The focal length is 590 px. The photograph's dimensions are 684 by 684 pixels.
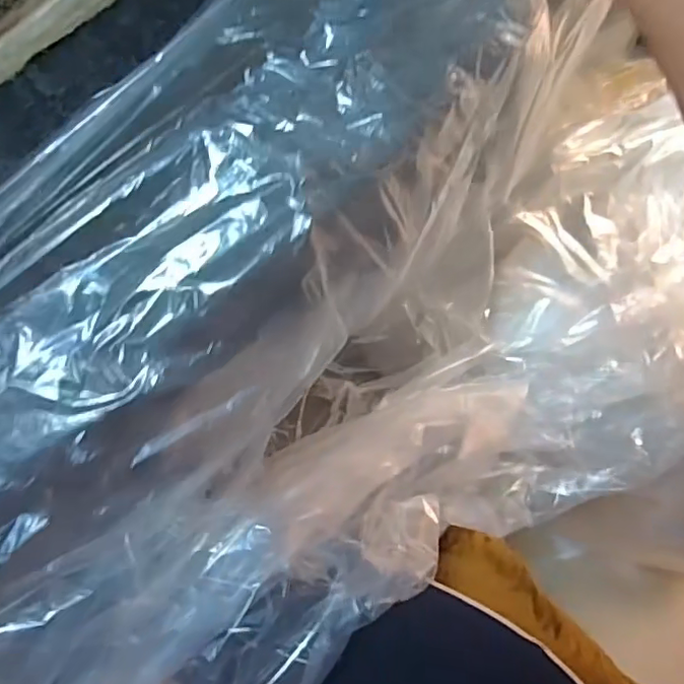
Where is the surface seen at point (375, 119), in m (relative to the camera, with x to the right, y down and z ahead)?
(0.018, -0.125, 0.322)

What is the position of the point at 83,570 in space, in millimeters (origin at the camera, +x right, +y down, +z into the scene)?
(-143, 124, 319)

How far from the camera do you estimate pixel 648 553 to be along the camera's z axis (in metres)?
0.962

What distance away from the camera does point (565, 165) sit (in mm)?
689

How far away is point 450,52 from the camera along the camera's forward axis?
336mm

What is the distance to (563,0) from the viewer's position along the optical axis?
1.169 ft

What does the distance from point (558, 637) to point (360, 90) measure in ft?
1.547

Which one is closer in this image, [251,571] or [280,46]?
[280,46]

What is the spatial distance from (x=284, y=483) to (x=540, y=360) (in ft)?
1.204

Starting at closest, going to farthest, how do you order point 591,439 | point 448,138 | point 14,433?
1. point 14,433
2. point 448,138
3. point 591,439

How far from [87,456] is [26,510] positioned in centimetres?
3.9

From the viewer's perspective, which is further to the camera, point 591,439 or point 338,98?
point 591,439

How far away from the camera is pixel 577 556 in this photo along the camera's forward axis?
3.347 ft

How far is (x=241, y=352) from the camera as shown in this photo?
0.309 m

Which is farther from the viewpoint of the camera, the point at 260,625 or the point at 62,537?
the point at 260,625

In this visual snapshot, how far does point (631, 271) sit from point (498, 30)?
44.1 cm

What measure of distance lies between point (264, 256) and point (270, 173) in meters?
0.045

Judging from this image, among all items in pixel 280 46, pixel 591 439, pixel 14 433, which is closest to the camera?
pixel 14 433

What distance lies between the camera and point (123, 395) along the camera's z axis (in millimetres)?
292

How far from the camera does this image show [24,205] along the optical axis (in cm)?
28.7

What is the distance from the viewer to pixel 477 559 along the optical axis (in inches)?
21.84

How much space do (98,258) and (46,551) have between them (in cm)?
15.1

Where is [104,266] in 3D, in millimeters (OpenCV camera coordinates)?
(-128, -41, 300)
